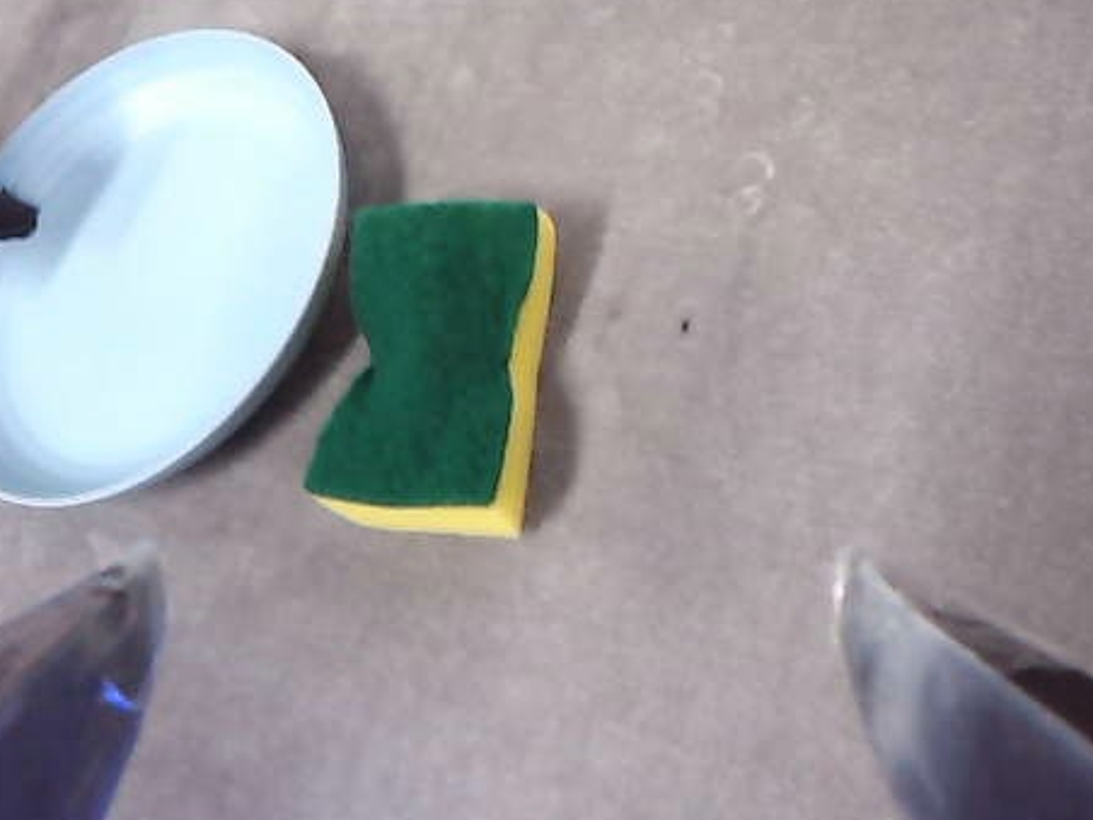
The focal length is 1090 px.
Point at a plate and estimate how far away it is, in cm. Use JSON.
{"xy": [90, 349], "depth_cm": 43.4}
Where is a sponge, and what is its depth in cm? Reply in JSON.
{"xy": [429, 434], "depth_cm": 27.0}
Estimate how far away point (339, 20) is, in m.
0.45
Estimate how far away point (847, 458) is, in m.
0.30
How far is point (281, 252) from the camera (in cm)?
40.9
